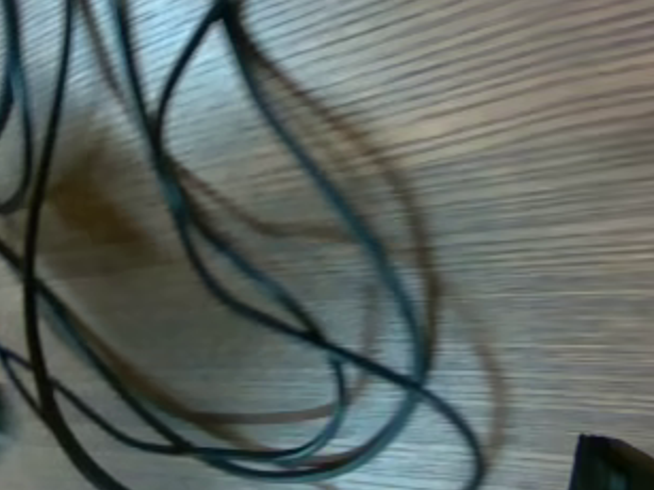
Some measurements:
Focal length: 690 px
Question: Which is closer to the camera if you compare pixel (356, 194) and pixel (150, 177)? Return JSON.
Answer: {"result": "pixel (356, 194)"}

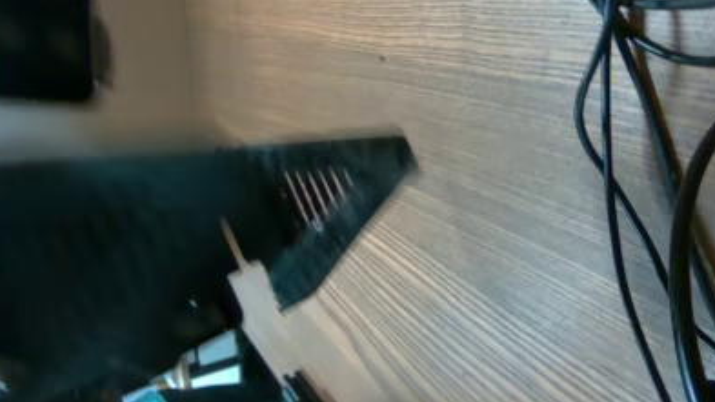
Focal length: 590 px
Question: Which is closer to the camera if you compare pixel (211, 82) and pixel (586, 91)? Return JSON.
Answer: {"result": "pixel (586, 91)"}

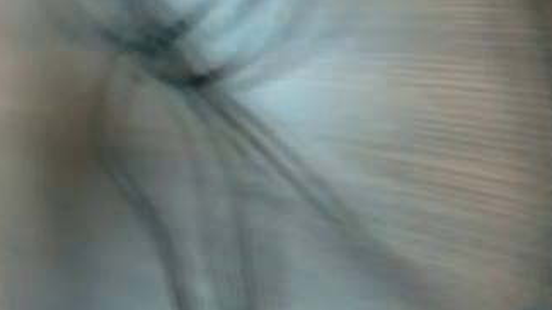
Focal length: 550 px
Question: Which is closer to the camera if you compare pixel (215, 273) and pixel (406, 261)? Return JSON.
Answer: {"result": "pixel (406, 261)"}

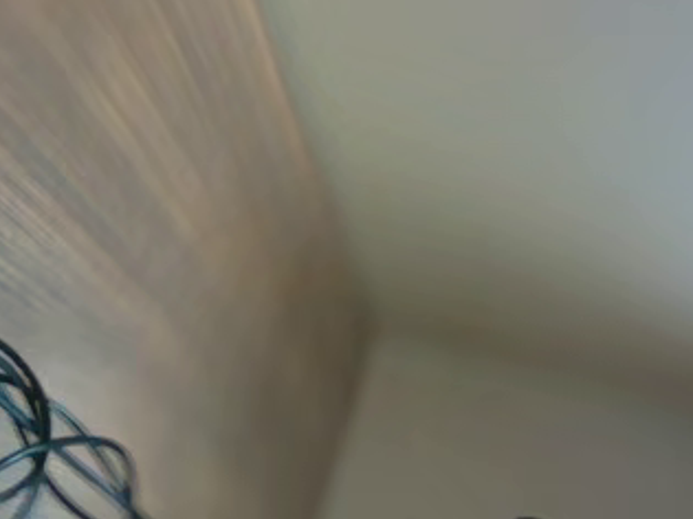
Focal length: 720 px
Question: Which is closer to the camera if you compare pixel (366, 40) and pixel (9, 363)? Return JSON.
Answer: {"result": "pixel (9, 363)"}

